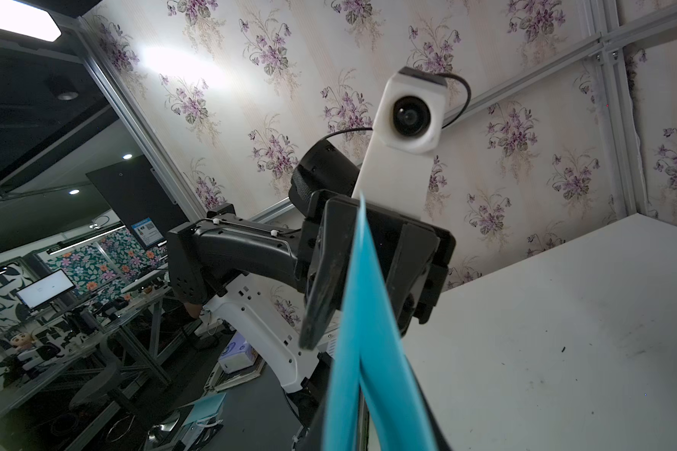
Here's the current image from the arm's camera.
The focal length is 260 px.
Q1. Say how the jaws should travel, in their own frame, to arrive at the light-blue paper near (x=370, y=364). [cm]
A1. 0.0 centimeters to the left, 1.9 centimeters up and 1.3 centimeters back in the gripper frame.

